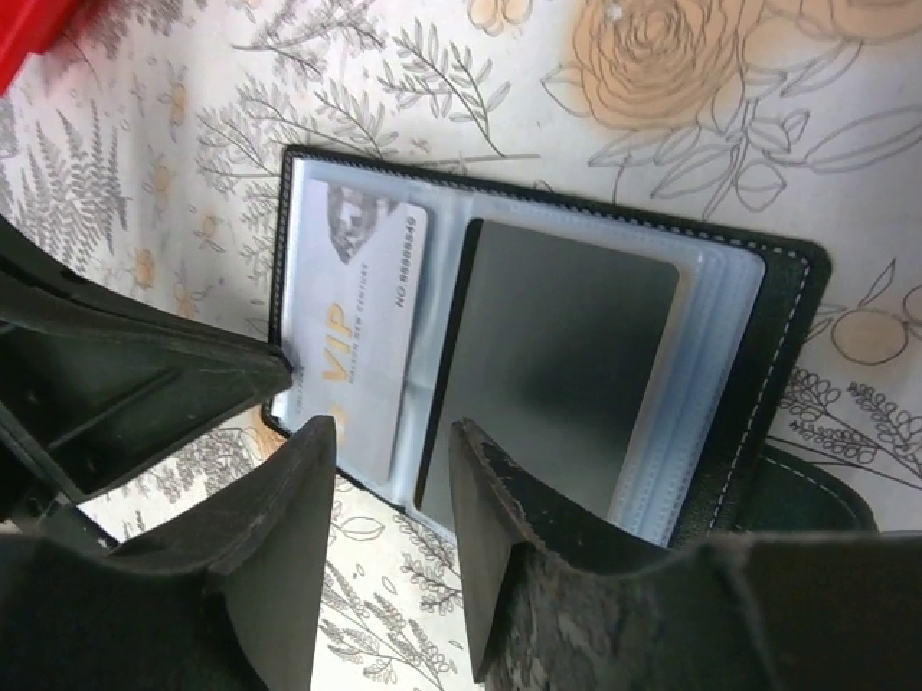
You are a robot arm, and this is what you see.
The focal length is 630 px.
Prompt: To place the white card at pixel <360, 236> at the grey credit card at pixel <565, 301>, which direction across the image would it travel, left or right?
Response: right

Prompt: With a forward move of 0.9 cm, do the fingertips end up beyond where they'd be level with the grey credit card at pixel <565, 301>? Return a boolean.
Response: false

